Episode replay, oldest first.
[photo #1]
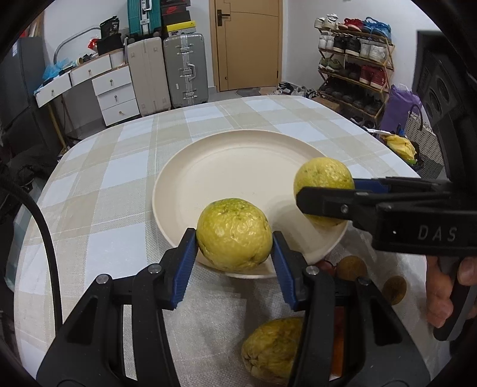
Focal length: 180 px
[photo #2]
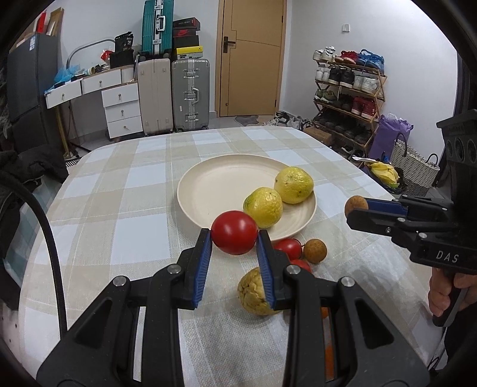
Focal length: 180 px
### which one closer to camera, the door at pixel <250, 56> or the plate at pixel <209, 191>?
the plate

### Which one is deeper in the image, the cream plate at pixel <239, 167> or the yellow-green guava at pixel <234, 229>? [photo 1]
the cream plate

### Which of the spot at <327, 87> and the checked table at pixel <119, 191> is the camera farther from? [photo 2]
the spot at <327, 87>

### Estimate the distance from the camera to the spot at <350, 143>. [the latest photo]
about 1585 mm

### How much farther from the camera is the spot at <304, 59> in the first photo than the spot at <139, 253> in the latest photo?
2000 mm

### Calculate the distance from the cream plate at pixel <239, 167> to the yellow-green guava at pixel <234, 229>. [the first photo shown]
about 152 mm

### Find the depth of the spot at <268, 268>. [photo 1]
about 124 mm

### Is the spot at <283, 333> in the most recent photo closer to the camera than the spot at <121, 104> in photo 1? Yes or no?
yes

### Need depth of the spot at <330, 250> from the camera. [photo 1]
about 129 mm

